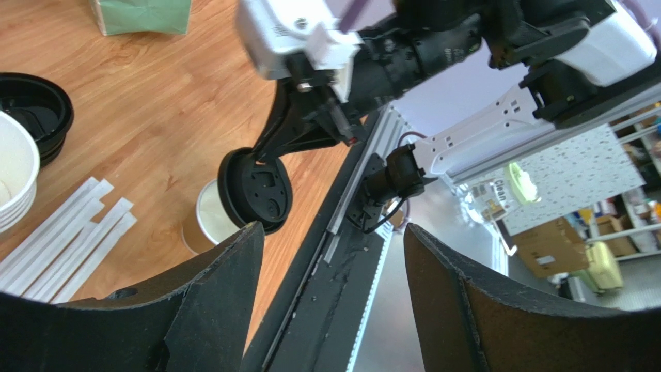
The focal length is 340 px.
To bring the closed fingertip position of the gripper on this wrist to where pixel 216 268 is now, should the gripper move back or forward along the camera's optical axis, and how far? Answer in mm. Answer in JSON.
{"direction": "back", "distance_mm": 58}

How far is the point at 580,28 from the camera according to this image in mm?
223

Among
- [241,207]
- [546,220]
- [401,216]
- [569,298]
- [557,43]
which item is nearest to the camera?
[557,43]

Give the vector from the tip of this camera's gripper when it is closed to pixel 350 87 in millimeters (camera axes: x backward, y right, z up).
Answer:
(-90, 12, 92)

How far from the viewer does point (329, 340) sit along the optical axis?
49.5 centimetres

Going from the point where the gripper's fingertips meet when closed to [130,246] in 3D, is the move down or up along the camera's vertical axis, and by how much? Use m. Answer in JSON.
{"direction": "down", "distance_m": 0.045}

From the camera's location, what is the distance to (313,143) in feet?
1.041

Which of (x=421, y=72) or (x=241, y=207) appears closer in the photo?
(x=421, y=72)

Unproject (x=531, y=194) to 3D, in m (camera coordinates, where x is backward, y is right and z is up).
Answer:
(-0.870, 0.513, -0.012)

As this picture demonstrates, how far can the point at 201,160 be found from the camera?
1.556 feet

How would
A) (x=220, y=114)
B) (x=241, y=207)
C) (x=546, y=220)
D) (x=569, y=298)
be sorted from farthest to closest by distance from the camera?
(x=569, y=298) > (x=546, y=220) > (x=220, y=114) > (x=241, y=207)

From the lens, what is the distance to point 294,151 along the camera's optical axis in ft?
1.068

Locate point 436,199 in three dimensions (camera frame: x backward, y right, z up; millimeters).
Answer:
(-866, 262, -26)

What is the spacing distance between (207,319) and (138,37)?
53.2 centimetres

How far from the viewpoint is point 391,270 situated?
0.645 meters

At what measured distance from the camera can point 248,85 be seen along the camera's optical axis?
23.18 inches

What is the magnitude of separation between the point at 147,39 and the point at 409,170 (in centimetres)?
45.4

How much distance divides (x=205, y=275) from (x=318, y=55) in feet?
0.431

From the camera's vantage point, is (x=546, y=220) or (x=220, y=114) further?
(x=546, y=220)

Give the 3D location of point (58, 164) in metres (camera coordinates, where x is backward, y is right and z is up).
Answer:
(-0.359, -0.300, 0.027)

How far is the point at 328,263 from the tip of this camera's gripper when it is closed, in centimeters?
41.7

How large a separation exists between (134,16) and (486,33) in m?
0.431

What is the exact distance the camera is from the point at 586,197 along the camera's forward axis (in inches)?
93.15

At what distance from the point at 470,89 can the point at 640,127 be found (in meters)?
4.451

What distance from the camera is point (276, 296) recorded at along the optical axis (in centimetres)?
47.5

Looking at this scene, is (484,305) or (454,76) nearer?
(484,305)

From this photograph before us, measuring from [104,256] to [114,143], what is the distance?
0.138 metres
